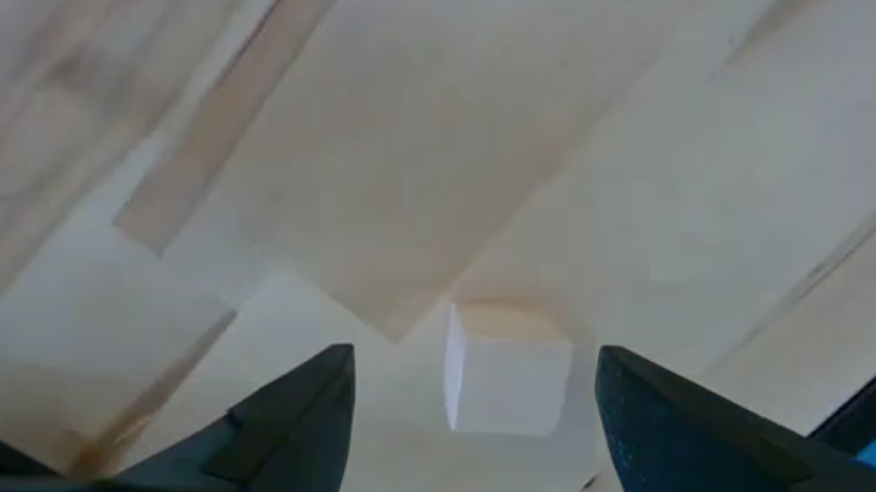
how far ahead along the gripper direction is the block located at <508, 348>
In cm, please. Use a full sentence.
The gripper's remaining advance to be level with the block located at <508, 348> is 2.9 cm.

